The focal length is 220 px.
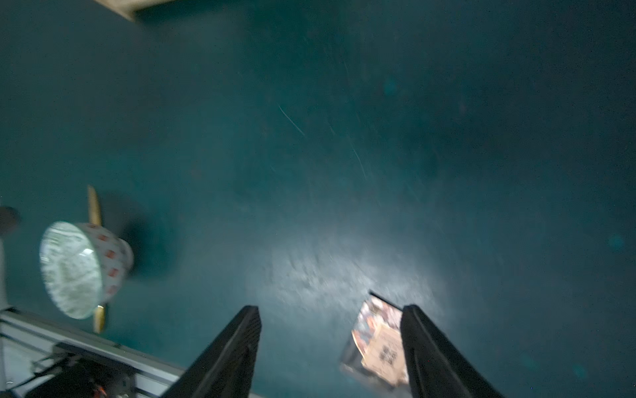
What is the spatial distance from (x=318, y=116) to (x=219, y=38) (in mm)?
160

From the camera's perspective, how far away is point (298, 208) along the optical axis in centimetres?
25.0

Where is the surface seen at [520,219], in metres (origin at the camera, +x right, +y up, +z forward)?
(0.168, -0.021, 0.191)

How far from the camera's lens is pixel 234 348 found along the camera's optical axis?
0.260 ft

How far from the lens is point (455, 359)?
0.065 meters

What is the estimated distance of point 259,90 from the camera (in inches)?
10.13

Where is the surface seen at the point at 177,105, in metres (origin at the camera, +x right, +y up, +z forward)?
(-0.194, 0.109, 0.293)

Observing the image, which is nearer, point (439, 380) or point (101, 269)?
point (439, 380)

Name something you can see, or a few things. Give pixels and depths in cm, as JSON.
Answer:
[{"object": "green mat", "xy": [310, 138], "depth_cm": 24.2}, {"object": "lone tan-brown pouch", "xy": [378, 344], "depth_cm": 22.8}]

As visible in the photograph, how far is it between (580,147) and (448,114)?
0.101m

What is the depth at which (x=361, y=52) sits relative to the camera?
223mm

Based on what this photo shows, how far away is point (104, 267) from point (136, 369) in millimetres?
173

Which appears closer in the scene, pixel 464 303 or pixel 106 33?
pixel 464 303

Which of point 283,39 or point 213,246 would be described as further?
point 213,246

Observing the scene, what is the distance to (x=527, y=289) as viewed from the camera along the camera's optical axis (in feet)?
0.627

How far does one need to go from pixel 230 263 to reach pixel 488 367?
0.940 ft

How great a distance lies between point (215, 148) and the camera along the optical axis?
0.279 m

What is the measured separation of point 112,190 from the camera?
0.338 m
